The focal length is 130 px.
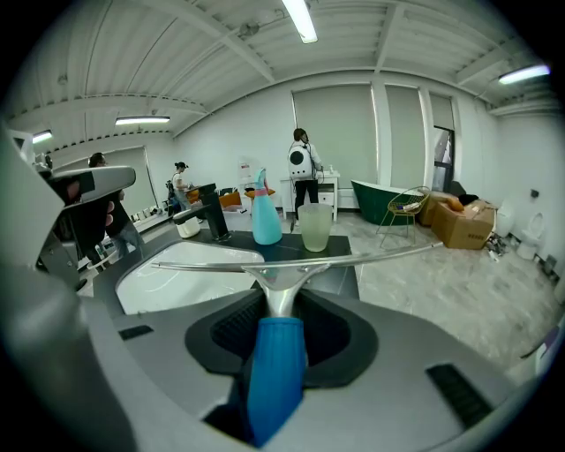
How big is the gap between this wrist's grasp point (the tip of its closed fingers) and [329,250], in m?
0.23

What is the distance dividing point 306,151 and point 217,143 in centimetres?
265.5

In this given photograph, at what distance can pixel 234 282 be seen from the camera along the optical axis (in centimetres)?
27.1

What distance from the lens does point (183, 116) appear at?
257.3 centimetres

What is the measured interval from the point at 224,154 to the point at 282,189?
1967mm

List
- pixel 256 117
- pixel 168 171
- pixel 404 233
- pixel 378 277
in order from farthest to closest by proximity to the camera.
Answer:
pixel 168 171
pixel 256 117
pixel 404 233
pixel 378 277

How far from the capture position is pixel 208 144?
119.31 inches

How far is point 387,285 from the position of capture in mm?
923

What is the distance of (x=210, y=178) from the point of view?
136.71 inches

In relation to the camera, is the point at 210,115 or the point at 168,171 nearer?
the point at 210,115

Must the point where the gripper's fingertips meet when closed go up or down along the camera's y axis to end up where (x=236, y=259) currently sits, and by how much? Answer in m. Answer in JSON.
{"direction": "down", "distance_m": 0.041}

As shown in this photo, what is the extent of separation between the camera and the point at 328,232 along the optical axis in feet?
0.96

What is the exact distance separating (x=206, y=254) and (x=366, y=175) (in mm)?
2890

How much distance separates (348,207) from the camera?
250.6 centimetres

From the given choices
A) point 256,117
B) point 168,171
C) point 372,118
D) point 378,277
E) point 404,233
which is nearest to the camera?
point 378,277

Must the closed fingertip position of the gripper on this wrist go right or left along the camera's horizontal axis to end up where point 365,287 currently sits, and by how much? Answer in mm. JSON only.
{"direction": "right", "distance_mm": 719}

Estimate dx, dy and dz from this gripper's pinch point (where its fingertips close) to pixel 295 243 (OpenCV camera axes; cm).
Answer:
(4.2, -0.3, 24.5)

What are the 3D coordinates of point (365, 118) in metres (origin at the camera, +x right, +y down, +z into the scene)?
(1.530, -1.956, 1.838)

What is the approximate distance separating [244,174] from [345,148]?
2175 mm

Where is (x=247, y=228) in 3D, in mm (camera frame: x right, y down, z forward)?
(-615, 65, 2336)

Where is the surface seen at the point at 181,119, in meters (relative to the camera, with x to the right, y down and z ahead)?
(-2.888, -3.017, 2.676)

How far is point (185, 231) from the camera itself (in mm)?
440

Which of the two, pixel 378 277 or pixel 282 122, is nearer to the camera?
pixel 378 277

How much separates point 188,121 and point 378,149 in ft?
15.66

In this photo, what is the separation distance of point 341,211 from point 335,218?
48.9 centimetres

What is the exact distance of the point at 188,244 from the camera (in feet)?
1.42

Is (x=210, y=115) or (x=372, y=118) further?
(x=210, y=115)
